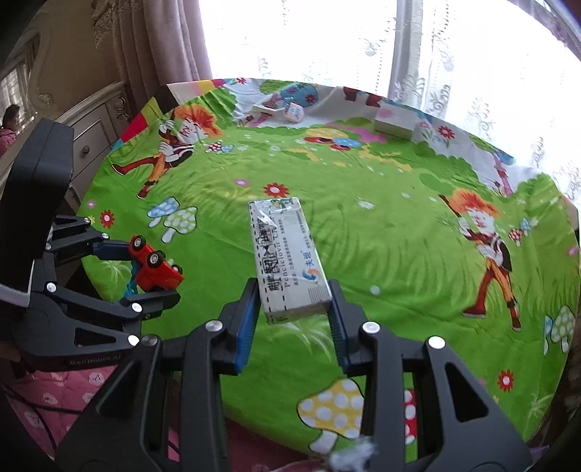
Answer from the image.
In this image, the depth of the carton @ x=287, y=254 is roughly 113 mm.
The physical width of the carton @ x=287, y=254 comes out to 32 mm.
From the camera's viewpoint, the closer of the small pink cube @ x=294, y=111 and the white box @ x=394, y=122 is the white box.
